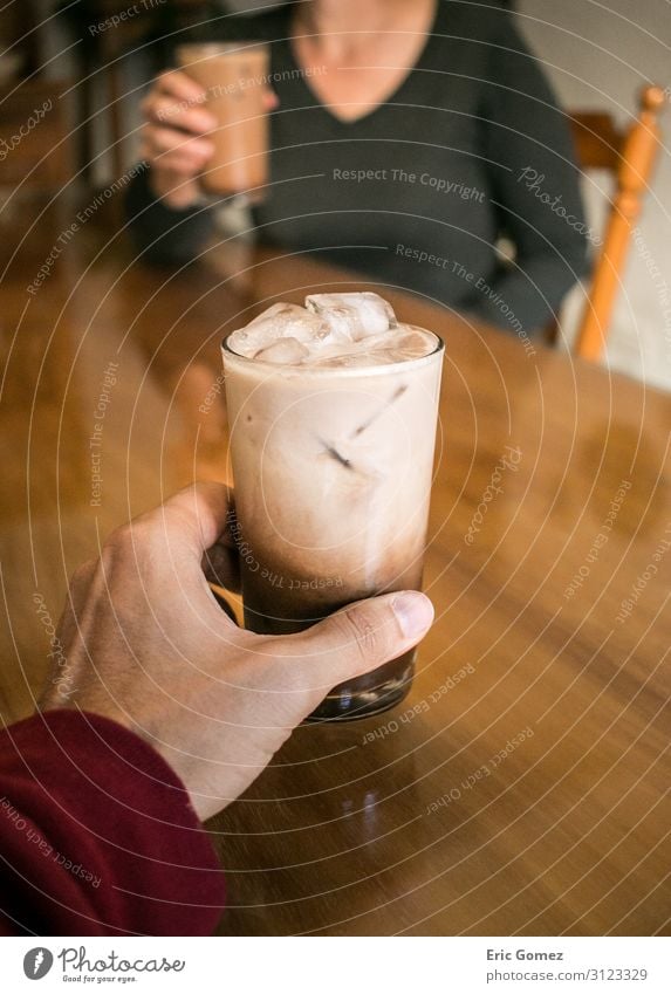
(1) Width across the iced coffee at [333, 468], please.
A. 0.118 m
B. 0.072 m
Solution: B
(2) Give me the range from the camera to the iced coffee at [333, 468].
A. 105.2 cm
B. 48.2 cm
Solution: B
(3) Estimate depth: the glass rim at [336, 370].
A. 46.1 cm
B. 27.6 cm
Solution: A
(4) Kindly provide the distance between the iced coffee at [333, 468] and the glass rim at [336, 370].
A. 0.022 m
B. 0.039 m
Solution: B
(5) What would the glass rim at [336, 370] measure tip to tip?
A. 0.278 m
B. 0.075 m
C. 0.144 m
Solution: B
